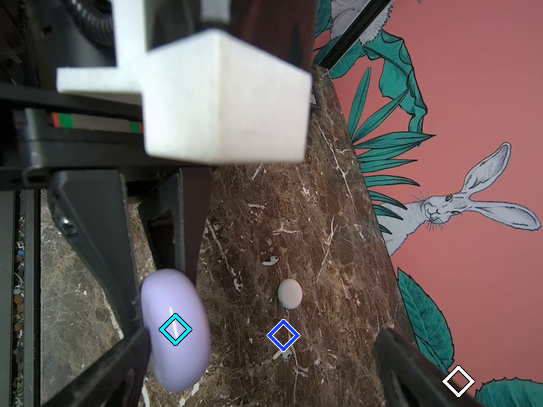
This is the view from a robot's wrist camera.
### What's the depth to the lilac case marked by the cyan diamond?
8.9 centimeters

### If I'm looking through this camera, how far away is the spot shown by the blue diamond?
40.2 centimeters

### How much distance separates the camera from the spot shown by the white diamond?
55.8 centimeters

